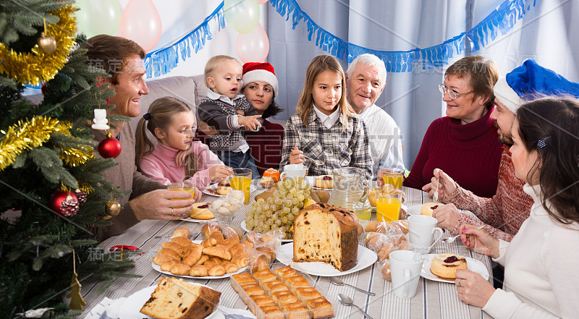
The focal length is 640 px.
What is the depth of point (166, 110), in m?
2.973
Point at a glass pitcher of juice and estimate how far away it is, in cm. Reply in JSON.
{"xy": [351, 191], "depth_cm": 212.9}
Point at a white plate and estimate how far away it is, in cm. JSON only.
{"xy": [325, 267], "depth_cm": 177.4}
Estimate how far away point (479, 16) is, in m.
4.028
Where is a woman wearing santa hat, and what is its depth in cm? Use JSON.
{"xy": [267, 108], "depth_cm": 416.5}
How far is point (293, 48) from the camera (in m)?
4.839
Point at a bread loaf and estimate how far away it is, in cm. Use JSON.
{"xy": [326, 236], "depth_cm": 181.1}
